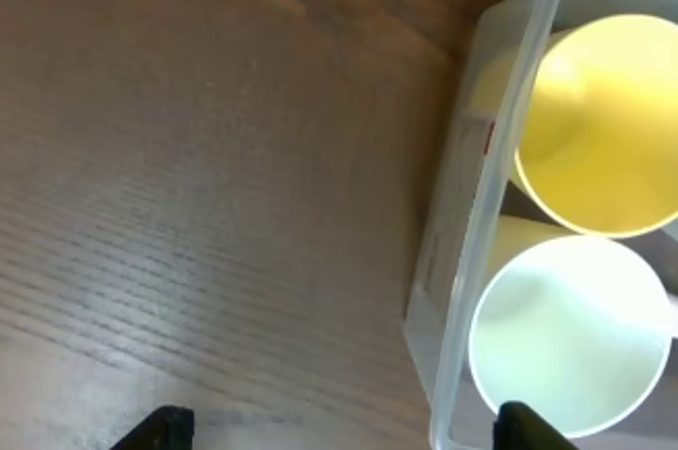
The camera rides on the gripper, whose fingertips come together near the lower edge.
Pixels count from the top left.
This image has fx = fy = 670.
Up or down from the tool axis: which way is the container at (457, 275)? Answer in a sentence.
In the gripper's frame, the vertical direction toward the container at (457, 275) is down.

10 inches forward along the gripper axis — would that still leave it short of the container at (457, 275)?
No.

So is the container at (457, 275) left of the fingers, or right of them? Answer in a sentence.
To line up with the container at (457, 275), the gripper must shift right.

